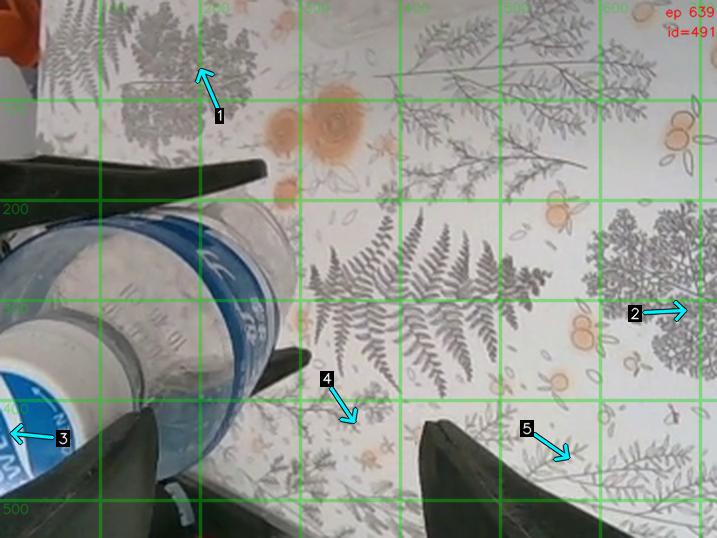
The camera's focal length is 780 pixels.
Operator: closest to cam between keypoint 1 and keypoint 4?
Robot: I'd say keypoint 4.
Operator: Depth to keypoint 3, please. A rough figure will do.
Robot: The depth is 0.12 meters.
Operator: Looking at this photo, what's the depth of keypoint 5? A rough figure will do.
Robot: Maybe 0.38 meters.
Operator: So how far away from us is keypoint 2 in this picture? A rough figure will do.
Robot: About 0.35 meters.
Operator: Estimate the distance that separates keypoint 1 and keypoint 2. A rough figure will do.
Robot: Around 0.36 meters.
